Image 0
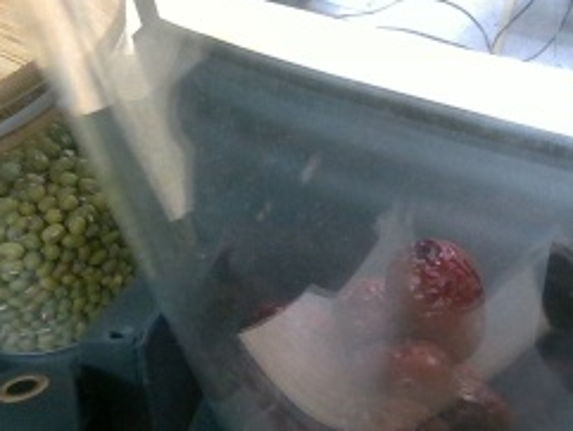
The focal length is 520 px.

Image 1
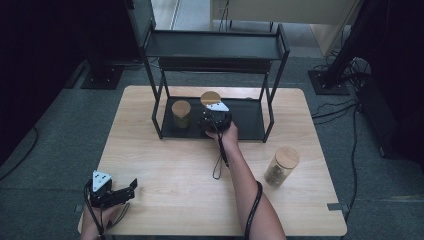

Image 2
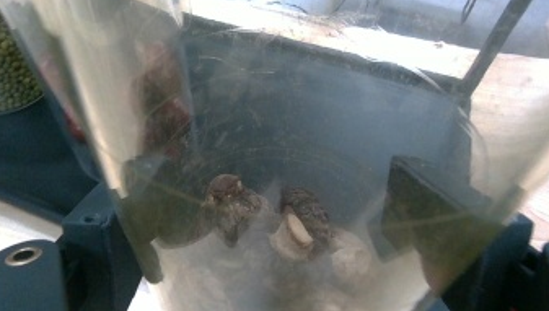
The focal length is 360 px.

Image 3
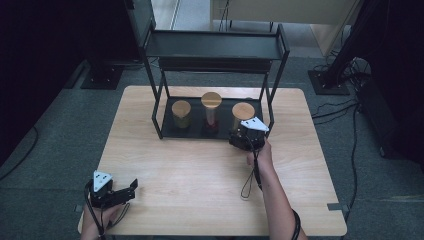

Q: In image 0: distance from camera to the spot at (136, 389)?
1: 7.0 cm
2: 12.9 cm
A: 1: 7.0 cm
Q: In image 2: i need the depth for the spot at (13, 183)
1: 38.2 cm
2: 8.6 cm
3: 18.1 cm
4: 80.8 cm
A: 3: 18.1 cm
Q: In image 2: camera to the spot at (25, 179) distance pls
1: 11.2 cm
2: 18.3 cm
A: 2: 18.3 cm
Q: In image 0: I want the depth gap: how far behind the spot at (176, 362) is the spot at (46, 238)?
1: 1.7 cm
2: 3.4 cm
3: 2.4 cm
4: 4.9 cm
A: 4: 4.9 cm
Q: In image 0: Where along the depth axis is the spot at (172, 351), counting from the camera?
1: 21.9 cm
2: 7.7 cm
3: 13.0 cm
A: 2: 7.7 cm
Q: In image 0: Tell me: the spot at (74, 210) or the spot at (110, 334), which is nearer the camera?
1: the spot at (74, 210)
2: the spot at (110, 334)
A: 2: the spot at (110, 334)
